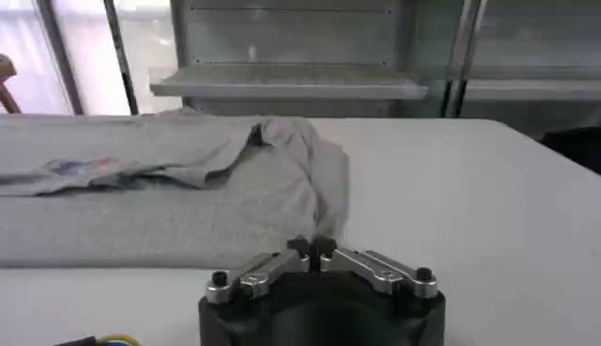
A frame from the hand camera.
What distance separates the cloth at (324, 203) from the camera?

28.5 centimeters.

Camera distance of point (192, 68)?

122.4 centimeters.

Out of point (228, 212) and point (565, 185), which one is the farther away?

Point (565, 185).

Check: point (516, 235) nearer than 53 centimeters to camera?

Yes.

camera distance: point (568, 167) less than point (387, 70)?

Yes.

